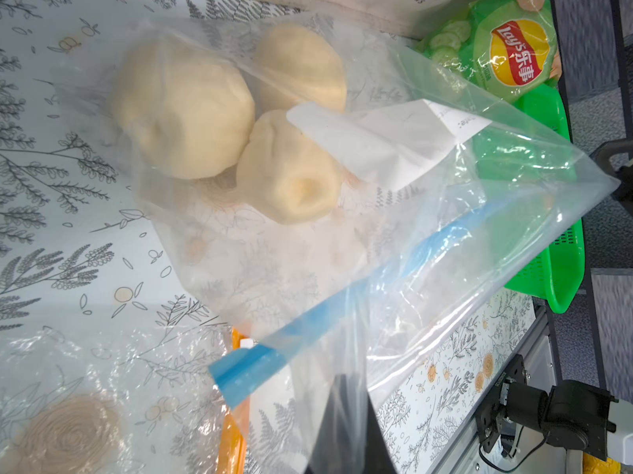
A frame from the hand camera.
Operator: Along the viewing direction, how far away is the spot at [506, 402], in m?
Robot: The camera is 0.437 meters from the spot at [506, 402].
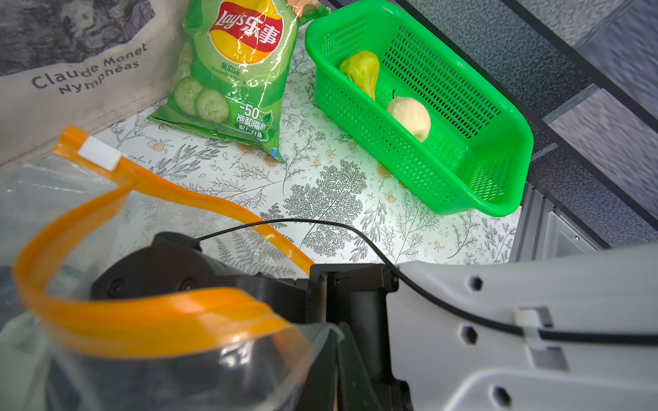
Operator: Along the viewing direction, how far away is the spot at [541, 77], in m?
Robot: The camera is 0.402 meters from the spot at [541, 77].
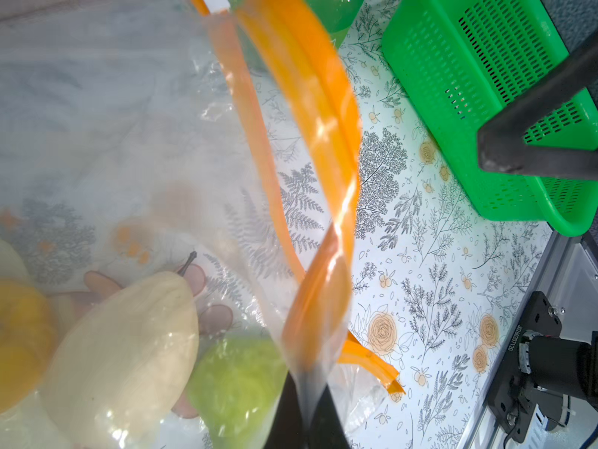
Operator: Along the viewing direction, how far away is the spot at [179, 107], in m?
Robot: The camera is 0.232 meters from the spot at [179, 107].
